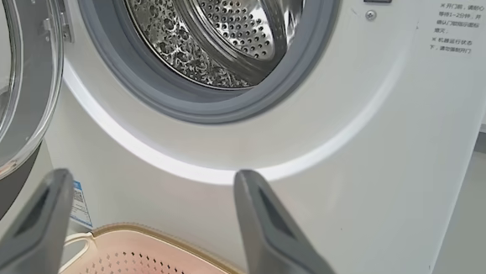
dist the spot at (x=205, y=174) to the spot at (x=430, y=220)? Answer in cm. Estimated: 24.2 centimeters.
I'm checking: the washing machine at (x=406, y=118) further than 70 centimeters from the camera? nope
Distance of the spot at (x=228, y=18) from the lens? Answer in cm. About 71.3 centimeters from the camera.
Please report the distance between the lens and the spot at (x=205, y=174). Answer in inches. Around 20.9 inches.
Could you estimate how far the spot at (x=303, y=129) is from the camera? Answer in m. It's 0.470 meters away.
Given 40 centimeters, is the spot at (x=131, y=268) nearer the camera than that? nope
